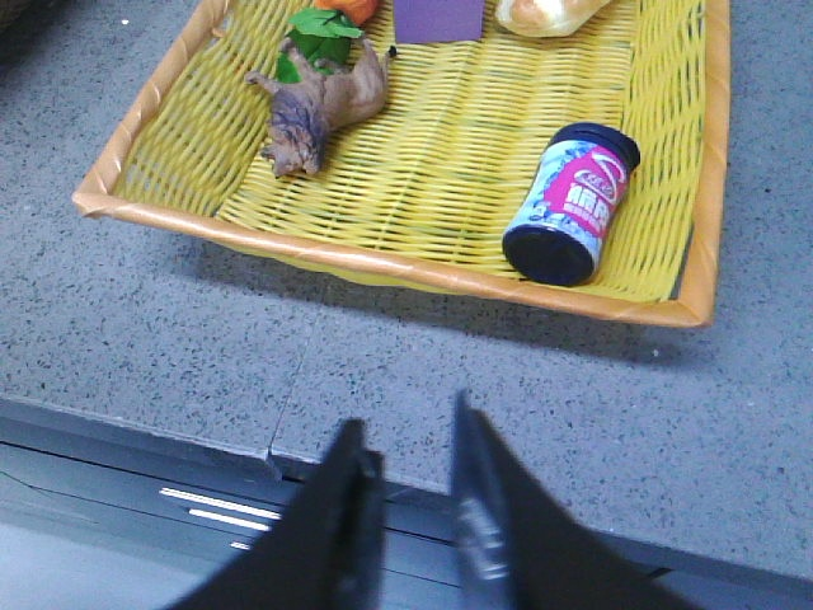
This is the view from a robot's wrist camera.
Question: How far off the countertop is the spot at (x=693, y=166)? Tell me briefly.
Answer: It's 5.8 cm up.

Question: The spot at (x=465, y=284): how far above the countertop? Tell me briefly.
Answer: Its height is 6.2 cm.

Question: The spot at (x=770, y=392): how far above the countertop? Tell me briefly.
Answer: Its height is 0.0 cm.

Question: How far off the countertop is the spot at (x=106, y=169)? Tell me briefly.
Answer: It's 6.7 cm up.

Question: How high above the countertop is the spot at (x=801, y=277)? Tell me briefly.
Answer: Its height is 0.0 cm.

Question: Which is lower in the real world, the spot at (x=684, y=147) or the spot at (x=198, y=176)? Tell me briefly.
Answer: The spot at (x=198, y=176) is lower.

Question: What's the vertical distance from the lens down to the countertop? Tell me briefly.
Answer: It's 28.9 cm up.

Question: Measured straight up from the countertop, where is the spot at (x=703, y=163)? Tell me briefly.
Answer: Its height is 6.2 cm.

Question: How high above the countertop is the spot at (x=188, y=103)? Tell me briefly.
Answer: Its height is 5.0 cm.

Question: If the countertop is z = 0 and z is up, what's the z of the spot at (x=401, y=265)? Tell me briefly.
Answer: It's 6.5 cm up.

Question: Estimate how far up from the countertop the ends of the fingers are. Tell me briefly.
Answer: The drop is 17.3 cm.

